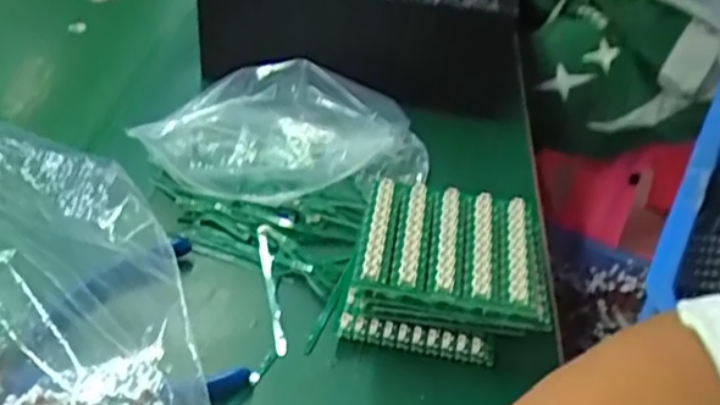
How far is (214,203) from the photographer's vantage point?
1.515 feet

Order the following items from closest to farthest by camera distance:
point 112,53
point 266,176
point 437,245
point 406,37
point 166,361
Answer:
1. point 166,361
2. point 437,245
3. point 266,176
4. point 406,37
5. point 112,53

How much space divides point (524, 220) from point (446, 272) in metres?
0.061

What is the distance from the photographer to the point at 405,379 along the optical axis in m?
0.374

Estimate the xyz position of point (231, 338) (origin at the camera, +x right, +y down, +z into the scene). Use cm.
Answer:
(-6.7, 7.1, 39.4)

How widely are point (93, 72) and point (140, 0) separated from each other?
232mm

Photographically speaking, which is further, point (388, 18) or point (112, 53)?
point (112, 53)

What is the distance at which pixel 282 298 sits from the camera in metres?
0.414

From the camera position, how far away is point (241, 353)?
38.8 centimetres

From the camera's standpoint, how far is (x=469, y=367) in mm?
381

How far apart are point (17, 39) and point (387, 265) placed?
1346 mm

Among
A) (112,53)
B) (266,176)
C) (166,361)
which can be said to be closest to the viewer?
(166,361)

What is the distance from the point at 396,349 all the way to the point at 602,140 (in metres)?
0.946

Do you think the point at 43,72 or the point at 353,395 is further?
the point at 43,72

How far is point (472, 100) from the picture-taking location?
0.738 m

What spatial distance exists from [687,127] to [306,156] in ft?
3.127

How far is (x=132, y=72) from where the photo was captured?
55.22 inches

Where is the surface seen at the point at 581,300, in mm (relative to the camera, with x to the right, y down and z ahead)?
(267, 119, 910)

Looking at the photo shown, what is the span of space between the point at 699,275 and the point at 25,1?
4.181 ft

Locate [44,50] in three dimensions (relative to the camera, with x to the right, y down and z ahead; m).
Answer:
(-0.618, -0.298, 1.478)

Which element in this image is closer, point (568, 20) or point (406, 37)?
point (406, 37)

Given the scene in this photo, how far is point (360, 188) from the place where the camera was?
478 millimetres

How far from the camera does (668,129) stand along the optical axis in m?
1.228
